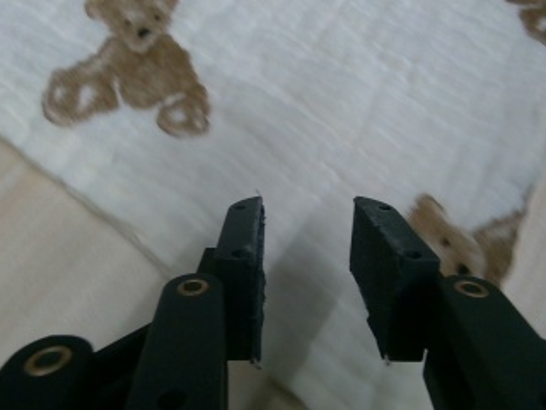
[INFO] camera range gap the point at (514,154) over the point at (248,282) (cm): 7
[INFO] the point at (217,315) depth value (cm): 6
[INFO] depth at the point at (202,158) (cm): 14
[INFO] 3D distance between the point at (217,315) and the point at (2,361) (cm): 9
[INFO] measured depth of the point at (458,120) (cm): 15
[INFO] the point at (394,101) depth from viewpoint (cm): 15
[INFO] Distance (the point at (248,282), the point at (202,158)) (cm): 8
